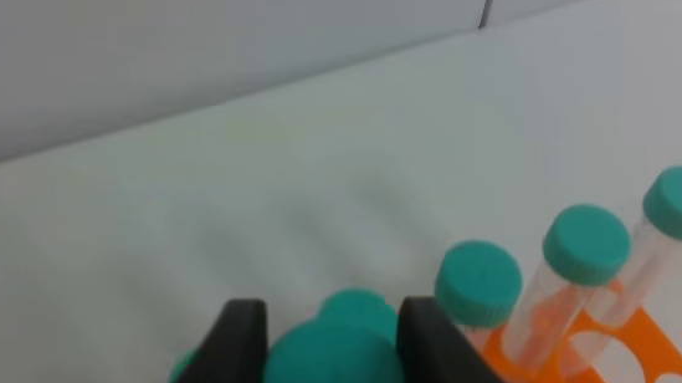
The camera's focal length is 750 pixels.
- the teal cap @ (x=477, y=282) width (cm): 2.0
